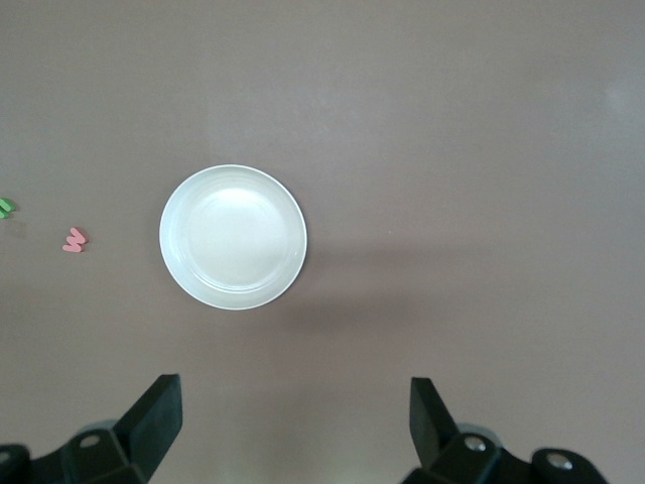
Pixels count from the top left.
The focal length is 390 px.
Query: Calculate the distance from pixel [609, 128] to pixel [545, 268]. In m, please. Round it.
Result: 0.21 metres.
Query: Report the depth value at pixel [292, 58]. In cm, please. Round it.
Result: 51 centimetres.
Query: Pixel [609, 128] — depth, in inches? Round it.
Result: 21 inches.
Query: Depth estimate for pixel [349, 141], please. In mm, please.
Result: 531 millimetres.
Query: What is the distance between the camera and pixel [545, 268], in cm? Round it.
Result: 56 centimetres.
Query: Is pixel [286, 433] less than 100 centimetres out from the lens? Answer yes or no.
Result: Yes.
